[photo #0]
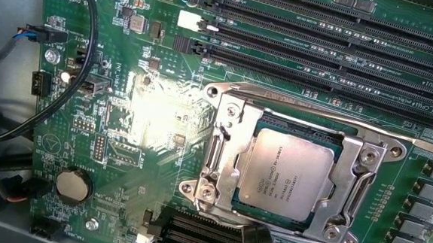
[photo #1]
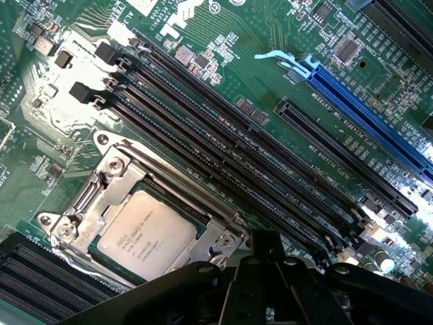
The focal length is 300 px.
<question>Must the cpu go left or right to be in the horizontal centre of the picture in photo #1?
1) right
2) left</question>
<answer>1</answer>
